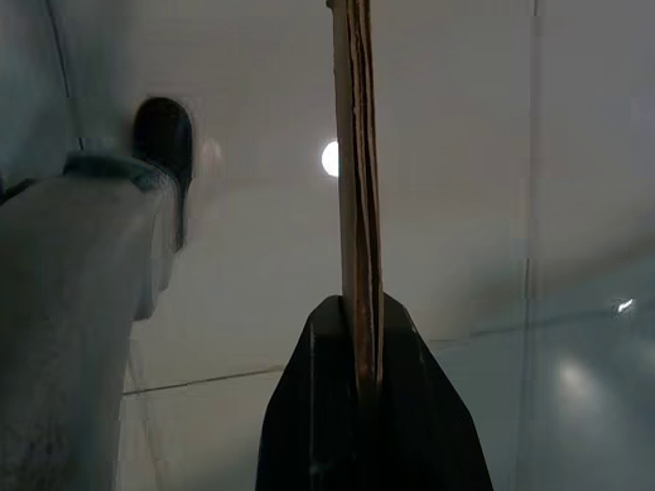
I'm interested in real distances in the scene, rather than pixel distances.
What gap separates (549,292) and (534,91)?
0.995 feet

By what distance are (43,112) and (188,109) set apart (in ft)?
0.583

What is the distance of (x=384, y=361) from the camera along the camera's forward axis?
0.076m

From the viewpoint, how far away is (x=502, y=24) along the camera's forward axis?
645 mm

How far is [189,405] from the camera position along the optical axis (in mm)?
704

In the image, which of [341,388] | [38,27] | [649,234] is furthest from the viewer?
[649,234]

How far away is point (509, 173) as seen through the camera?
2.341 ft

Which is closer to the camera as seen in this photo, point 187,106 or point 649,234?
point 187,106

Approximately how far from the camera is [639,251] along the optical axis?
817mm

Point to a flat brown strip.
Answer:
(352,126)

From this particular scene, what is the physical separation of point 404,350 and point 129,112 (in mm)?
600

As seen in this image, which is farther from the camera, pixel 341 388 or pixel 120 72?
pixel 120 72

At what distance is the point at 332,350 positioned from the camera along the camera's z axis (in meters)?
0.080

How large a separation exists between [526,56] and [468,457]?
696 millimetres

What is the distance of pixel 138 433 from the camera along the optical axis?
712mm

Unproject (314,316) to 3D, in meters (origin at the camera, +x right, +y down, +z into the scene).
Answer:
(-0.002, 0.012, 0.088)

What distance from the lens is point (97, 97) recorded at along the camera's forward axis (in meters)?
0.592

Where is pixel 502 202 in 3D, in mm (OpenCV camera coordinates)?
(247, -61, 727)
